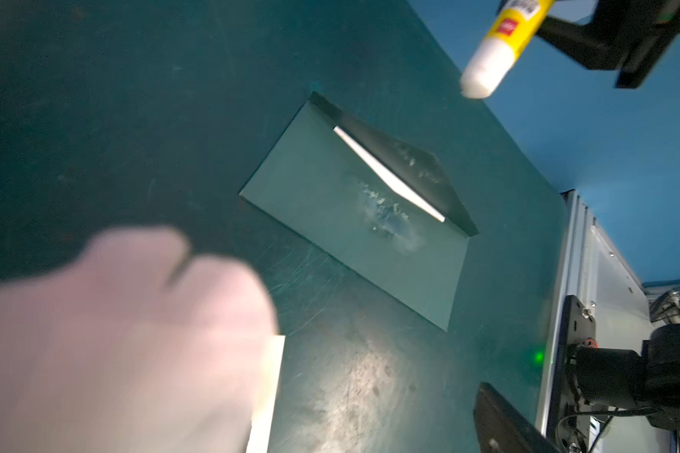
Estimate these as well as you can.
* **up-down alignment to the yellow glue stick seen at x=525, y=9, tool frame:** 0.136m up
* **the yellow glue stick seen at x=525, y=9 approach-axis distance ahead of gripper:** 0.142m
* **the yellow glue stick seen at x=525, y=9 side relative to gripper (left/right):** Right
